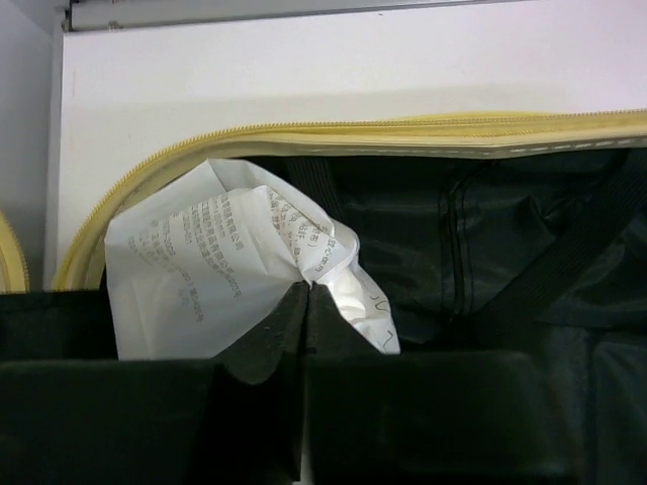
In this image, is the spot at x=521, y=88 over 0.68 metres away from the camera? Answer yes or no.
No
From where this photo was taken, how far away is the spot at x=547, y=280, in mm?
227
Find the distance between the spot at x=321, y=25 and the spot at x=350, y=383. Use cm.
32.9
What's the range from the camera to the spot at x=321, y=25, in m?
0.307
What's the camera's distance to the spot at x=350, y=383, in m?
0.033
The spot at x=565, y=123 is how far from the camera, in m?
0.167
